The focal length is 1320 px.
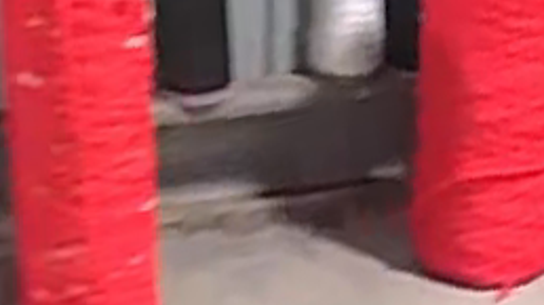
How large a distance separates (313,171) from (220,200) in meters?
0.08

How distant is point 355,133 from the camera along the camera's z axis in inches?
40.68

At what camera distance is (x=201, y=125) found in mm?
988

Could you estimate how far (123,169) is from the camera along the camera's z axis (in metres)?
0.75

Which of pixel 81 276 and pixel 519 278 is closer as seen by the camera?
pixel 81 276

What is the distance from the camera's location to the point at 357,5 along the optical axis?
98.9 centimetres

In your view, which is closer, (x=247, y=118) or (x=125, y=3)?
(x=125, y=3)

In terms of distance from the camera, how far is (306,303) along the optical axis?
0.89 m

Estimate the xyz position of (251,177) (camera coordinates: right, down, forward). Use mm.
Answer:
(-15, 19, 1032)

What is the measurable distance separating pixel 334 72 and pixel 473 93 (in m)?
0.17

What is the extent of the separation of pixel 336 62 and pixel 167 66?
14.1cm

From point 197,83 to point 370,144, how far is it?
160 millimetres

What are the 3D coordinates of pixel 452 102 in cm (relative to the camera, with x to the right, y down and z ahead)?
(11.7, -3.3, 85.9)

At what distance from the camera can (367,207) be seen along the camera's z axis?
1.04 metres

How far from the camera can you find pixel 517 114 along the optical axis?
0.86 m

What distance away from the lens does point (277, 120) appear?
3.301ft

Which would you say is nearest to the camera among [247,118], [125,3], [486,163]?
[125,3]

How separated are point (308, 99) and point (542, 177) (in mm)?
197

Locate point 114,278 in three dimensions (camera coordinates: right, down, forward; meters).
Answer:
(-0.089, 0.072, 0.771)

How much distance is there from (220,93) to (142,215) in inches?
8.92

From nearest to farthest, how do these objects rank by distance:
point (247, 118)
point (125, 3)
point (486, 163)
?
1. point (125, 3)
2. point (486, 163)
3. point (247, 118)

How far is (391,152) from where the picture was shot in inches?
41.52
